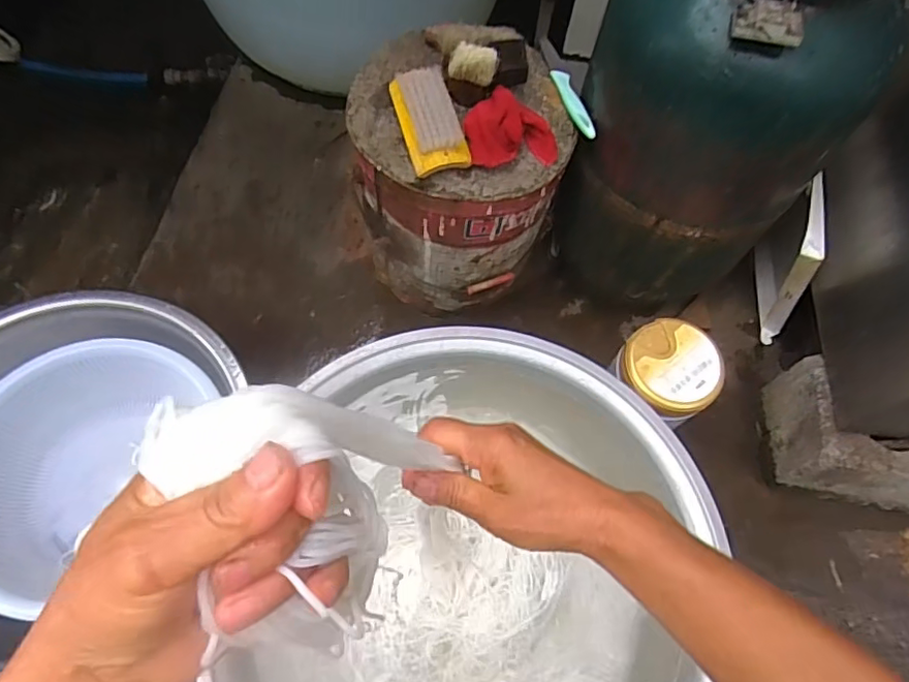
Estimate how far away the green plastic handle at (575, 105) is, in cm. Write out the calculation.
Opposite edges: (556, 70), (591, 140)
Actual size parallel to the image plane: about 9.3 cm
Size in the image = sqrt((591 - 556)^2 + (140 - 70)^2) = 78 px
Focal length: about 590 px
Distance from the camera = focal length * actual size / size in the image = 590 * 9.3 / 78 = 70.3 cm
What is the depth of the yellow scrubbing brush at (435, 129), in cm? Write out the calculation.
Opposite edges: (413, 69), (445, 169)
Actual size parallel to the image plane: about 11.5 cm
Size in the image = sqrt((445 - 413)^2 + (169 - 69)^2) = 105 px
Distance from the camera = focal length * actual size / size in the image = 590 * 11.5 / 105 = 64.6 cm
